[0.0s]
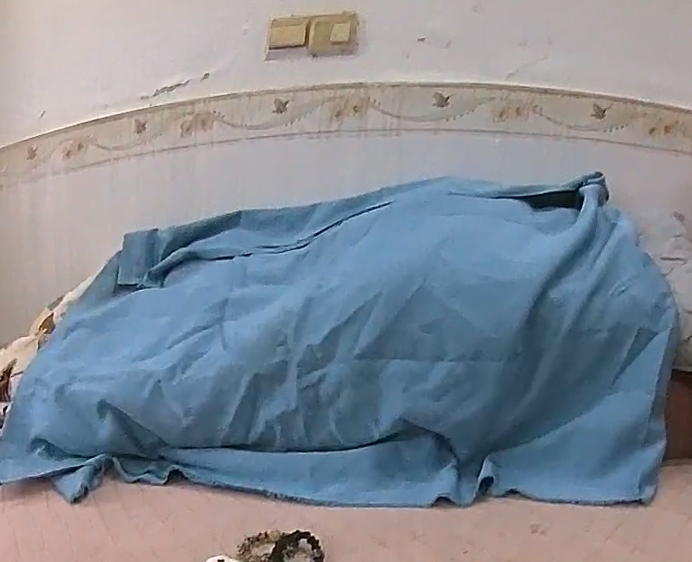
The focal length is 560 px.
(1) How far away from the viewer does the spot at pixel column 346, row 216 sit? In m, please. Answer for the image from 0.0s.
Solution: about 0.956 metres
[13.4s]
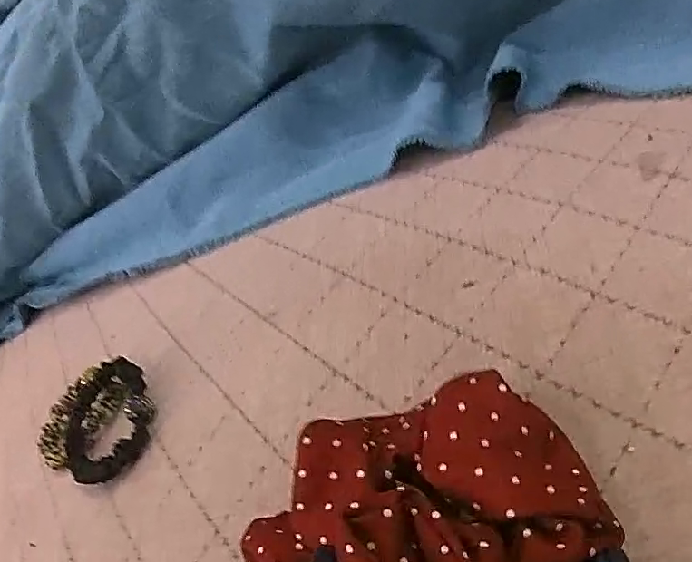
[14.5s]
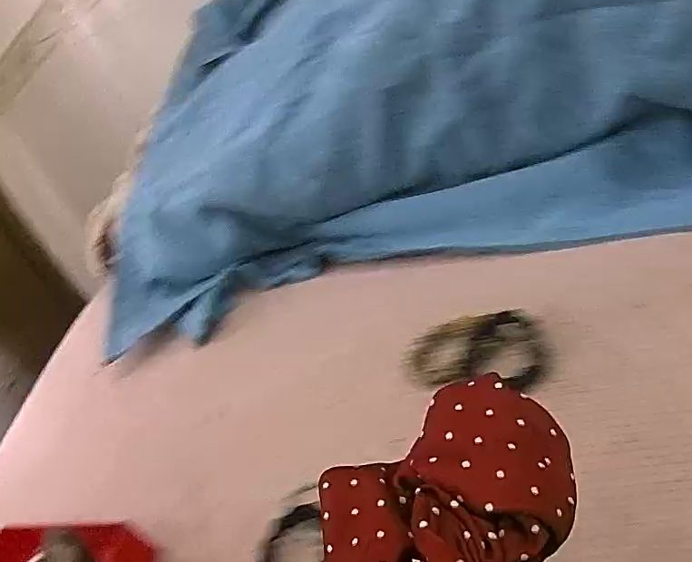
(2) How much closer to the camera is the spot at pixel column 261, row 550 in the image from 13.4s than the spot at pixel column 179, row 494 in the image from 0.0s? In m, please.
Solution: 0.530 metres
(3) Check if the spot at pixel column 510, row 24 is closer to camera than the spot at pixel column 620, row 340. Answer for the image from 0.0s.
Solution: nope
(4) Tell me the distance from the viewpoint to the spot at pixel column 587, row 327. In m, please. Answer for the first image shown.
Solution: about 0.662 metres
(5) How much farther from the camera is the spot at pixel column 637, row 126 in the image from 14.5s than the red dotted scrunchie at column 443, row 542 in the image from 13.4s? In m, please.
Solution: 0.293 metres
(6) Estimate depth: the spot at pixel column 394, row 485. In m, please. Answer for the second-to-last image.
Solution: about 0.116 metres
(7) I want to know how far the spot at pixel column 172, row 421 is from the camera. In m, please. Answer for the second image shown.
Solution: about 0.223 metres
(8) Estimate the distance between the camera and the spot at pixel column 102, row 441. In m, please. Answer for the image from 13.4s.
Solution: about 0.241 metres
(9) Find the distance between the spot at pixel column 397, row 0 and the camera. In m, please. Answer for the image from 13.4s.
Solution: about 0.286 metres
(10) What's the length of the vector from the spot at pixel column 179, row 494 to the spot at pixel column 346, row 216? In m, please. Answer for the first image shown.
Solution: about 0.525 metres
